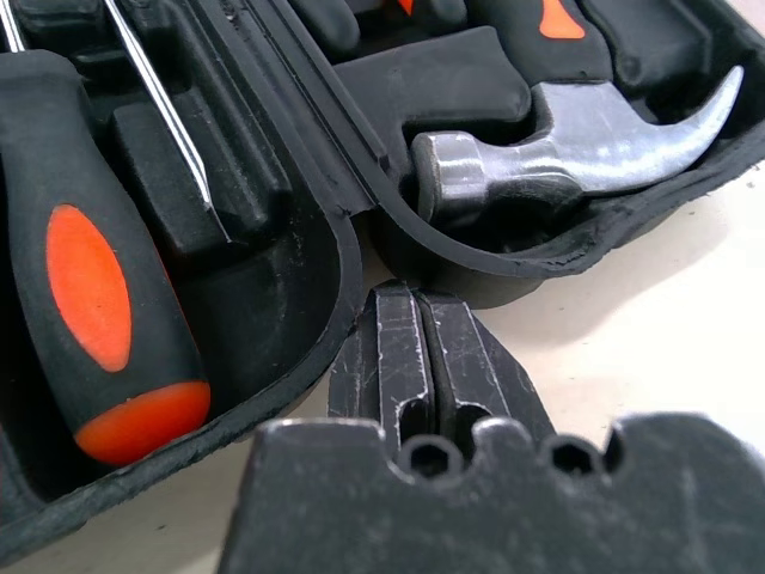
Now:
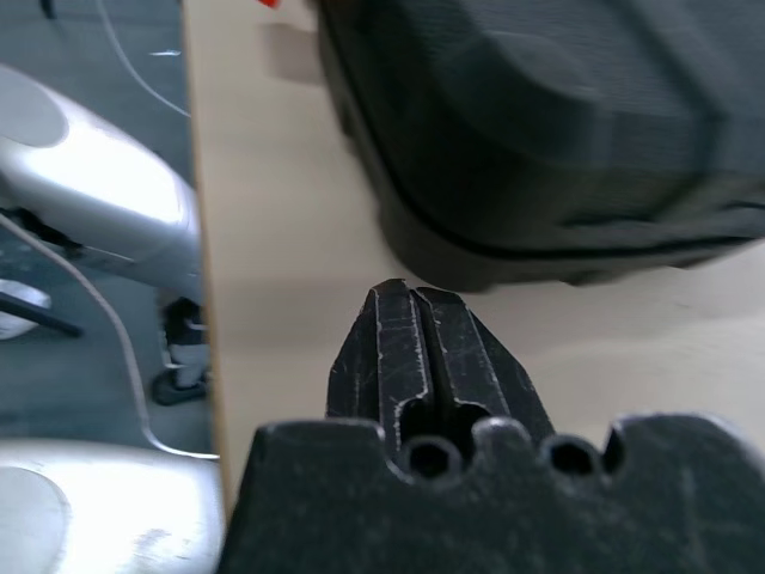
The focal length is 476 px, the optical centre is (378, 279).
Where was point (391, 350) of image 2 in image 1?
on the gripper
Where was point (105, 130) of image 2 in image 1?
out of view
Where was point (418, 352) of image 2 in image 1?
on the gripper
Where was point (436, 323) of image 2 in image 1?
on the gripper
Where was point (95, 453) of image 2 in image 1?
out of view
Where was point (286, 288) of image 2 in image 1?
out of view
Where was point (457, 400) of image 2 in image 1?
on the gripper
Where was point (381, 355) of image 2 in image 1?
on the gripper
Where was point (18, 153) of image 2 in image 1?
out of view
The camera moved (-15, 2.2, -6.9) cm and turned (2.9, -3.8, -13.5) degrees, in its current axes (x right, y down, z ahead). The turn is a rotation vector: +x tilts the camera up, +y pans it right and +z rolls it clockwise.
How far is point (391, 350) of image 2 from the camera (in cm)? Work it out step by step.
Same point in image 1: it moves with the camera, so can't triangulate
Depth by eye: about 7.2 cm
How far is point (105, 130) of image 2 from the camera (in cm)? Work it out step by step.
Same point in image 1: out of view, so can't triangulate
Depth by eye: about 33.9 cm
